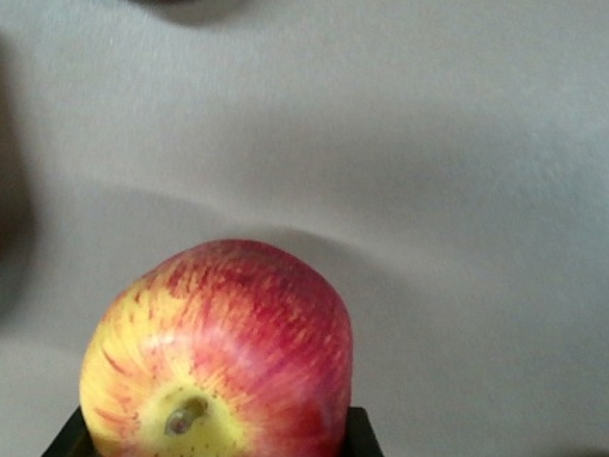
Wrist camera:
Range to the apple near (218, 384)?

It's roughly 12.1 cm from the lens.

depth check: pixel (144, 426) vs pixel (87, 116), which is farther

It's pixel (87, 116).

Guess how far pixel (169, 359) is from the lens.

The camera is 12.0 cm from pixel (169, 359).

Tell me which of pixel (2, 259) and pixel (342, 370) is more distant from the lens.

It's pixel (2, 259).

